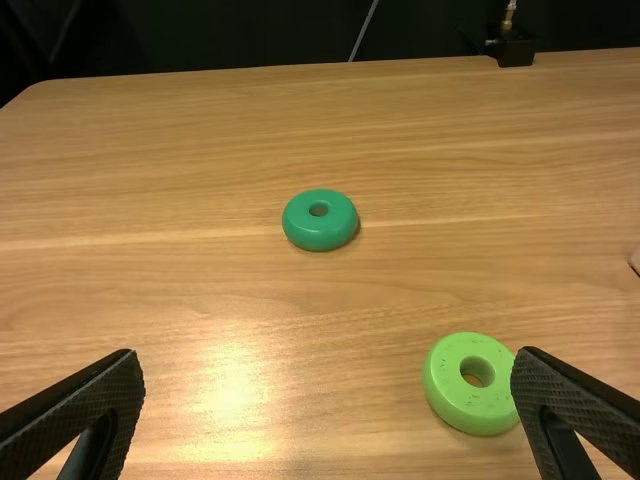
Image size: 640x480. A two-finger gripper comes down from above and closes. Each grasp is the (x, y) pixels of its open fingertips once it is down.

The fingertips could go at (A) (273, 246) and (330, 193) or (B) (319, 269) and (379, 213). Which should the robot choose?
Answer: A

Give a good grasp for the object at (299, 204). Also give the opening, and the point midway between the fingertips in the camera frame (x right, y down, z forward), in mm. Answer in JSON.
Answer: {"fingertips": [[269, 228], [370, 221]], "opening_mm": 78, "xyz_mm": [-2, -10, 306]}

